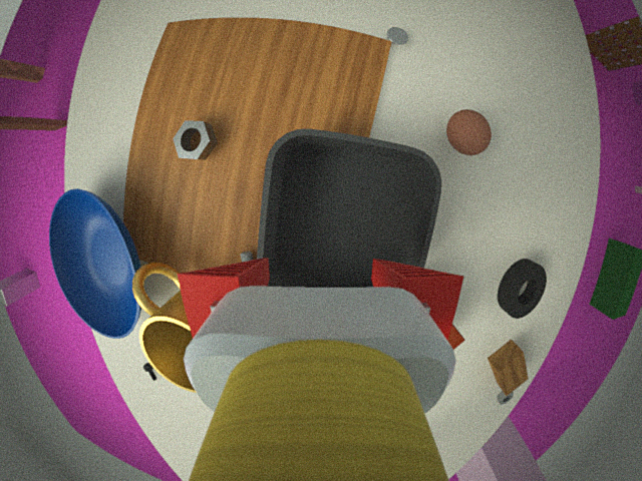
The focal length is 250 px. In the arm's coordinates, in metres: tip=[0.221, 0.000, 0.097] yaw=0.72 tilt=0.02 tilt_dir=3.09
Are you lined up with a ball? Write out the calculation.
Ball: pixel (468, 132)
Going straight down, the gripper lands at: (321, 246)
Offset right in the picture ≈ 0.113 m
Offset up in the picture ≈ 0.099 m
Picture right, in the arm's axes = (cos(yaw), sin(yaw)) = (cos(0.72), sin(0.72)) = (0.752, 0.659)
Picture up, in the arm's axes = (-sin(yaw), cos(yaw)) = (-0.659, 0.752)
Move = offset right · picture right + offset up · picture up = 0.113 · (0.752, 0.659) + 0.099 · (-0.659, 0.752) = (0.020, 0.149) m
New position = tip + move = (0.221, 0.000) + (0.020, 0.149) = (0.241, 0.149) m
Length of the move = √(0.020² + 0.149²) = 0.150 m
Lined up (within 0.02 m)? 0.150 ≥ 0.02, so no
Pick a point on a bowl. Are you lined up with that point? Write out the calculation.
Bowl: pixel (94, 263)
Going straight down, the gripper lands at: (321, 246)
Offset right in the picture ≈ -0.281 m
Offset up in the picture ≈ -0.026 m
Picture right, in the arm's axes = (cos(yaw), sin(yaw)) = (cos(0.72), sin(0.72)) = (0.752, 0.659)
Picture up, in the arm's axes = (-sin(yaw), cos(yaw)) = (-0.659, 0.752)
Move = offset right · picture right + offset up · picture up = -0.281 · (0.752, 0.659) + (-0.026) · (-0.659, 0.752) = (-0.194, -0.205) m
New position = tip + move = (0.221, 0.000) + (-0.194, -0.205) = (0.027, -0.205) m
Length of the move = √((-0.194)² + (-0.205)²) = 0.282 m
Lined up (within 0.02 m)? 0.282 ≥ 0.02, so no
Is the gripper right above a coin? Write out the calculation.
Coin: pixel (397, 35)
Going straight down, the gripper lands at: (321, 246)
Offset right in the picture ≈ 0.067 m
Offset up in the picture ≈ 0.194 m
Picture right, in the arm's axes = (cos(yaw), sin(yaw)) = (cos(0.72), sin(0.72)) = (0.752, 0.659)
Picture up, in the arm's axes = (-sin(yaw), cos(yaw)) = (-0.659, 0.752)
Move = offset right · picture right + offset up · picture up = 0.067 · (0.752, 0.659) + 0.194 · (-0.659, 0.752) = (-0.077, 0.190) m
New position = tip + move = (0.221, 0.000) + (-0.077, 0.190) = (0.144, 0.190) m
Length of the move = √((-0.077)² + 0.190²) = 0.205 m
Lined up (within 0.02 m)? 0.205 ≥ 0.02, so no
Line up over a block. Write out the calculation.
Block: pixel (509, 367)
Going straight down, the gripper lands at: (321, 246)
Offset right in the picture ≈ 0.237 m
Offset up in the picture ≈ -0.151 m
Picture right, in the arm's axes = (cos(yaw), sin(yaw)) = (cos(0.72), sin(0.72)) = (0.752, 0.659)
Picture up, in the arm's axes = (-sin(yaw), cos(yaw)) = (-0.659, 0.752)
Move = offset right · picture right + offset up · picture up = 0.237 · (0.752, 0.659) + (-0.151) · (-0.659, 0.752) = (0.278, 0.043) m
New position = tip + move = (0.221, 0.000) + (0.278, 0.043) = (0.499, 0.043) m
Length of the move = √(0.278² + 0.043²) = 0.281 m
Lined up to begin with (within 0.02 m)? 0.281 ≥ 0.02, so no
